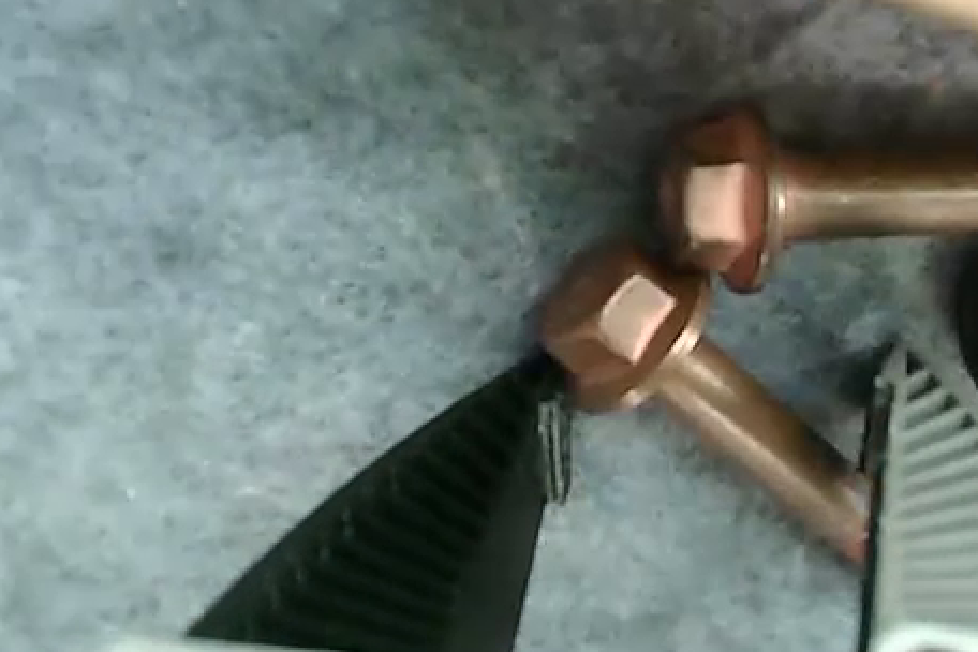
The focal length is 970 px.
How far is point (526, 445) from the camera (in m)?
0.111
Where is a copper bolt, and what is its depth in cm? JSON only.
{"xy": [620, 320], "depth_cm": 10.9}
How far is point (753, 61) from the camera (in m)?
0.111
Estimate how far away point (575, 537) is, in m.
0.128
